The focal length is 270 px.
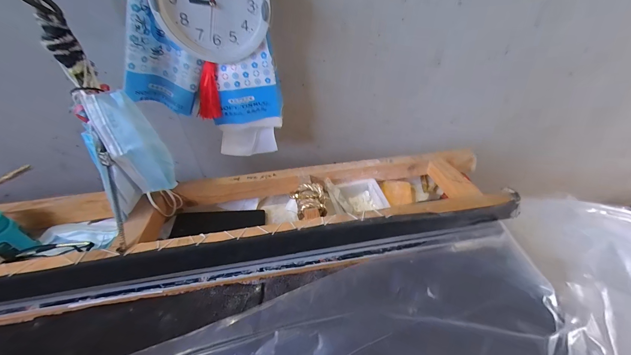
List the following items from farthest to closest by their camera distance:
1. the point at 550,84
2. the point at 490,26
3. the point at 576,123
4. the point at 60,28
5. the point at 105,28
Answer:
1. the point at 576,123
2. the point at 550,84
3. the point at 490,26
4. the point at 105,28
5. the point at 60,28

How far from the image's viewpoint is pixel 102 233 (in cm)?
44.4

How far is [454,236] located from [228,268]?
0.377 metres

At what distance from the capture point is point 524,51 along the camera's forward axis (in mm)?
644

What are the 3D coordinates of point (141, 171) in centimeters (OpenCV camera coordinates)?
(-25.7, -0.9, 39.2)

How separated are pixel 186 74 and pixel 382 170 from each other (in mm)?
397

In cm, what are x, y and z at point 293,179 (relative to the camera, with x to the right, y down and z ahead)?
(-4.1, 0.3, 50.6)

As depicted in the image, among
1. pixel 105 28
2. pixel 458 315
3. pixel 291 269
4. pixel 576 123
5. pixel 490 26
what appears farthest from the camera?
pixel 576 123

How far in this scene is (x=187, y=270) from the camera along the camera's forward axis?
39.8cm

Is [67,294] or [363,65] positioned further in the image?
[363,65]

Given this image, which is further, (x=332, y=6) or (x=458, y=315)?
(x=332, y=6)

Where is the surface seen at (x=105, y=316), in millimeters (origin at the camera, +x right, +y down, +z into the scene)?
(-299, 197, 377)

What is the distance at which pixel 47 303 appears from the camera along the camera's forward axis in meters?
0.373

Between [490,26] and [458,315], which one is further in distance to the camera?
[490,26]

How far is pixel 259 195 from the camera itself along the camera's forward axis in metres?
0.530

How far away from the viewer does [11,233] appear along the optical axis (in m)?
0.421

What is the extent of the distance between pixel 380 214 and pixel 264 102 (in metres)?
0.283

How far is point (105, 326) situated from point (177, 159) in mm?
353

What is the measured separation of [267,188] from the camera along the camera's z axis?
1.700 ft

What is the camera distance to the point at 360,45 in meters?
0.552

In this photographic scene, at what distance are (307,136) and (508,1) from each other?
50.3 cm

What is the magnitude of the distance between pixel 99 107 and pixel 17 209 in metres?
0.271

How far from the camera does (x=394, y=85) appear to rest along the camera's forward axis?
0.615m
